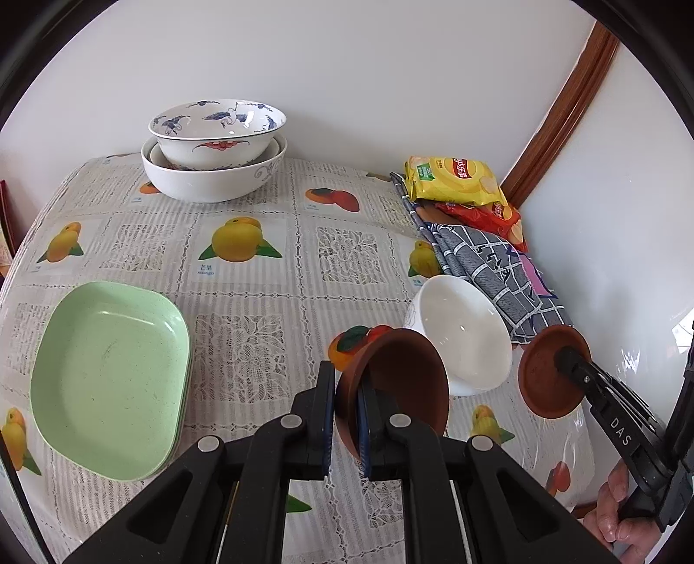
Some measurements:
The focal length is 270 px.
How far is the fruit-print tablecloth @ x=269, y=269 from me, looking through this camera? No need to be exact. That's 265 millimeters.
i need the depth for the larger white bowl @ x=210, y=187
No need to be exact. 243 millimeters.
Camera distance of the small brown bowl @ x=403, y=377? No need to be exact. Approximately 135 millimeters.
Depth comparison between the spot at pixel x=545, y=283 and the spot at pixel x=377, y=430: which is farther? The spot at pixel x=545, y=283 is further.
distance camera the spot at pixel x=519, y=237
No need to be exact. Roughly 424 millimeters from the viewpoint.
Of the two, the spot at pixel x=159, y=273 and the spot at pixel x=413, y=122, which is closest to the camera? The spot at pixel x=159, y=273.
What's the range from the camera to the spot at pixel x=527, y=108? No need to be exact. Approximately 379 millimeters.
